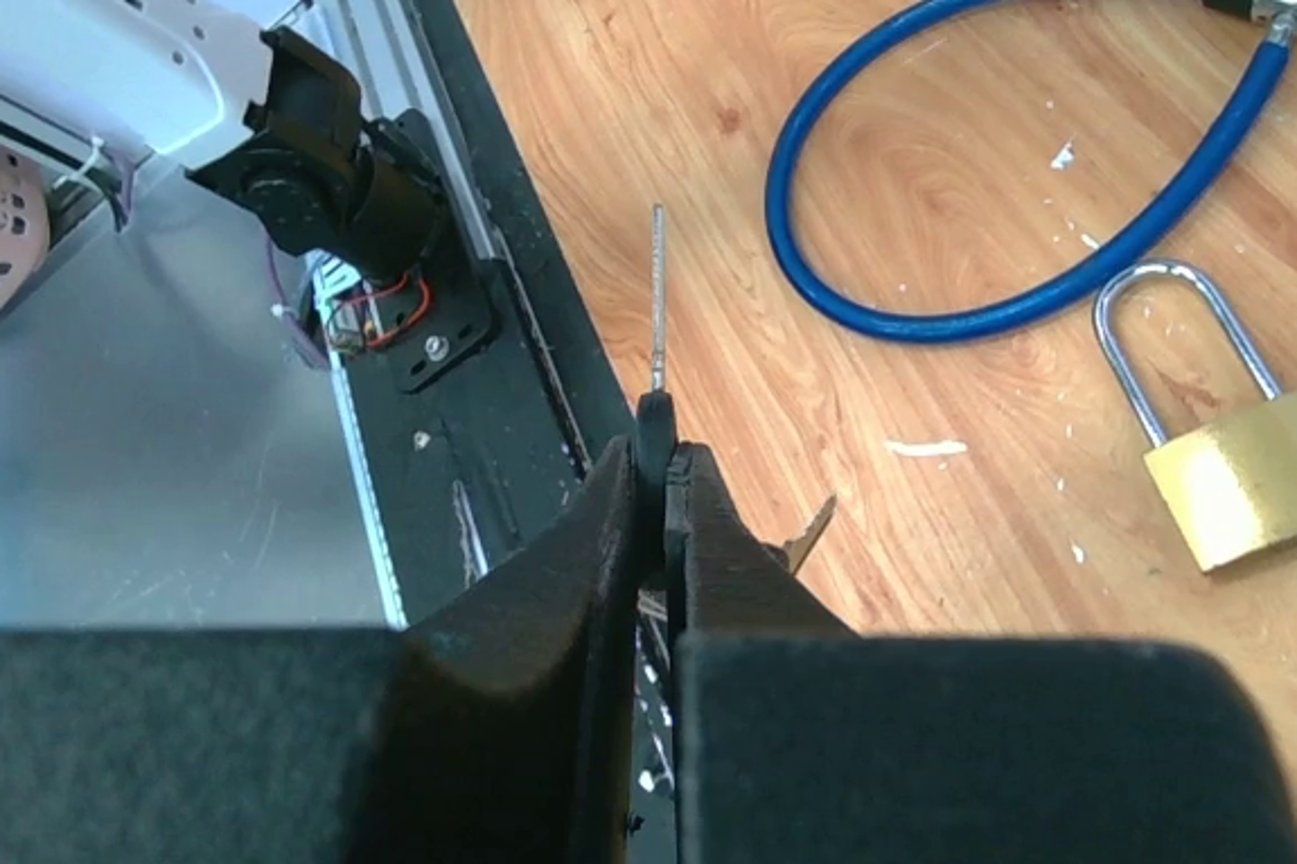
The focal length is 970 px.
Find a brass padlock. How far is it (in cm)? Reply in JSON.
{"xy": [1259, 479], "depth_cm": 31.8}
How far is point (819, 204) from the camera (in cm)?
46.3
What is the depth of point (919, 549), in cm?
38.0
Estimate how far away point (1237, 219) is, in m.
0.367
